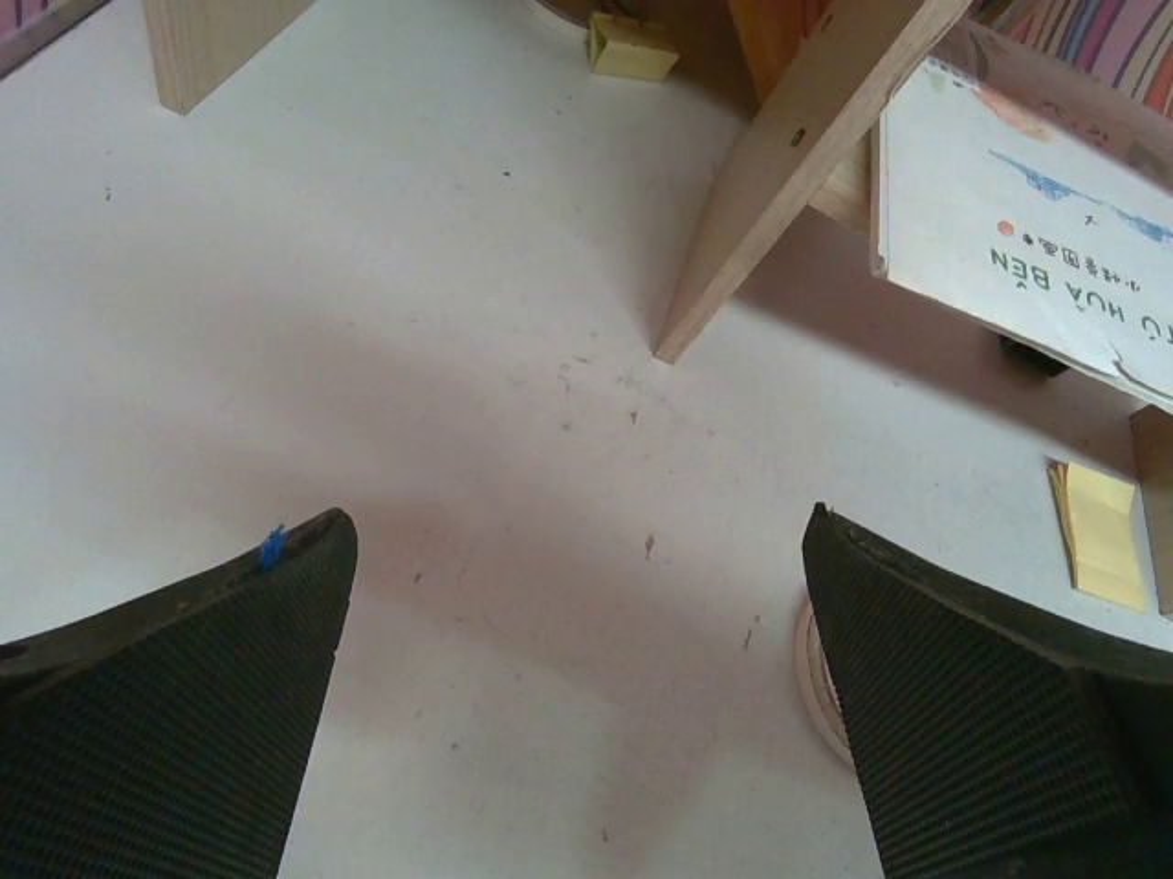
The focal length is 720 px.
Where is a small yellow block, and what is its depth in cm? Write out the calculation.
Pixel: (633, 50)
Endpoints: (591, 42), (676, 54)
Size in the image = sqrt((676 - 591)^2 + (54 - 42)^2) = 86 px
True size ≈ 5.3 cm
Distance from the camera = focal length * true size / size in the image = 720 * 5.3 / 86 = 44.4 cm
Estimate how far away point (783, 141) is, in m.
0.298
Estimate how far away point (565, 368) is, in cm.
33.2
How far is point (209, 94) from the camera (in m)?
0.333
